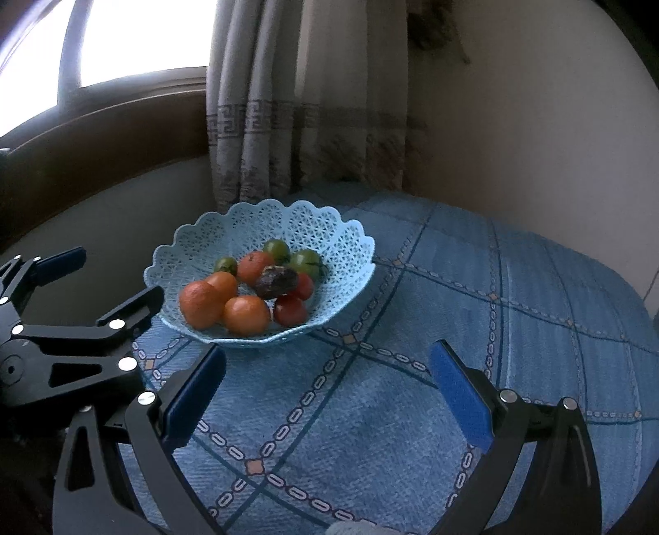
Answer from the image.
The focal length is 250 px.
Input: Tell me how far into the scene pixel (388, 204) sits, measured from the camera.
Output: 0.451 meters
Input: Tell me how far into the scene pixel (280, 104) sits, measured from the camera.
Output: 0.336 meters
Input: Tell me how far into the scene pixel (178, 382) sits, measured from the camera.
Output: 0.070 meters
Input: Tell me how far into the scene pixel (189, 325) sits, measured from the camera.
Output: 0.178 meters
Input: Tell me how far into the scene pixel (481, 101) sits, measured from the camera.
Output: 0.747 meters
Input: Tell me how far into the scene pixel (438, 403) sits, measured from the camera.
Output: 0.159 meters
